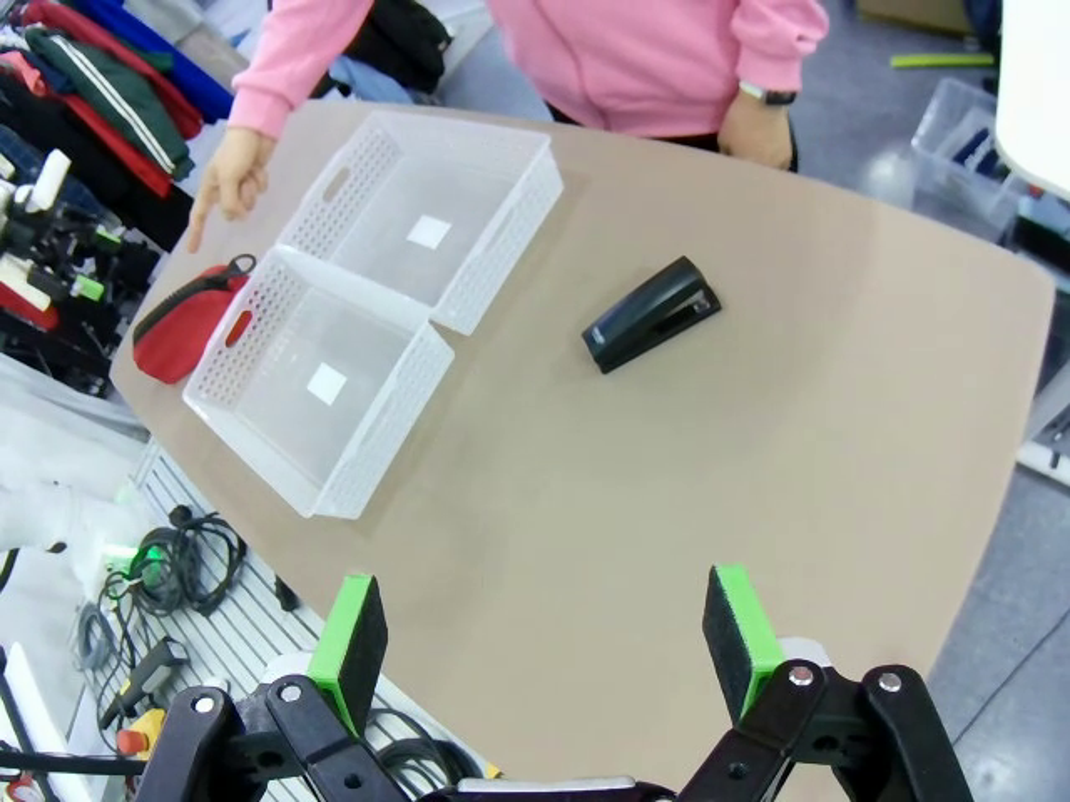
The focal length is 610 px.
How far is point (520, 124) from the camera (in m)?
0.681
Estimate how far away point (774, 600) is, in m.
0.411
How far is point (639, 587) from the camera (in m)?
0.454
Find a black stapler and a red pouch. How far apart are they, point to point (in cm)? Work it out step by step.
Black stapler: at (674, 299), depth ≈ 47.4 cm
Red pouch: at (173, 335), depth ≈ 73.3 cm
Offset in the image plane ≈ 61.3 cm
Depth offset = 73.3 − 47.4 = 25.9 cm
Straight-line distance = √(offset in the image plane² + depth offset²) = √(61.3² + 25.9²) = 66.5 cm
